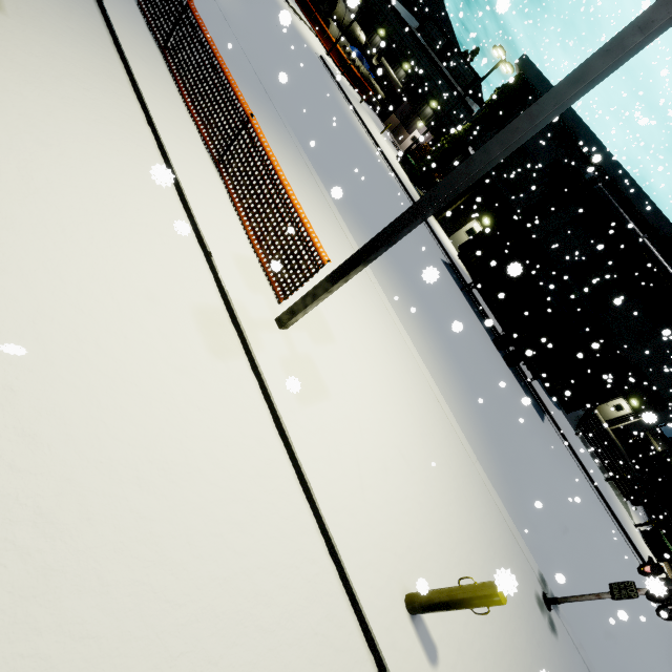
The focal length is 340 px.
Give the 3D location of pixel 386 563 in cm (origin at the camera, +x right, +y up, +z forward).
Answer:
(62, -278, 411)

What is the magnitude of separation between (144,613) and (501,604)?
10.8 feet

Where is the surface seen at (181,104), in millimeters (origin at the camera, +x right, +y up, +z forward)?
(-2859, 4274, 6203)

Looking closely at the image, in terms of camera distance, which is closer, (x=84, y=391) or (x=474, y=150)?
(x=84, y=391)

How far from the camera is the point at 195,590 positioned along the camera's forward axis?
2658mm

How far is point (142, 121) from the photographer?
533cm

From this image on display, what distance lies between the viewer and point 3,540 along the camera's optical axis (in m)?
2.07

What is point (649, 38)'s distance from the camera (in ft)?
8.85

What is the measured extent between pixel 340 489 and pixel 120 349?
2937mm

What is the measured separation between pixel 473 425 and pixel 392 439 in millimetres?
5190

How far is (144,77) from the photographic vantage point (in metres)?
5.76

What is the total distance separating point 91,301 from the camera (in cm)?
322

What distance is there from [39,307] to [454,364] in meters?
10.9

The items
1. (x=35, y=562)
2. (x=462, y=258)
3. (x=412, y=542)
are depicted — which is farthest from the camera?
(x=462, y=258)

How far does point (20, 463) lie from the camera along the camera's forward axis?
2.30 meters

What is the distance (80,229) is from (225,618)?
394 cm

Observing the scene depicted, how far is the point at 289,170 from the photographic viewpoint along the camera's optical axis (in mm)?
8594

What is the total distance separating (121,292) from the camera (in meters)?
3.52

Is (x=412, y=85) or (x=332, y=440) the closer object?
(x=332, y=440)

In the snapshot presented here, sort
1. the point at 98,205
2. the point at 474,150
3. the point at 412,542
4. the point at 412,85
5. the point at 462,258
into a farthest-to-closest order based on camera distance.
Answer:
the point at 412,85 → the point at 474,150 → the point at 462,258 → the point at 412,542 → the point at 98,205

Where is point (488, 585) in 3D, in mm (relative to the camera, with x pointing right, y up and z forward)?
(1601, -2614, 3521)

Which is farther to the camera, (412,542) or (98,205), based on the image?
(412,542)

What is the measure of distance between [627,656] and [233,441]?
529 inches
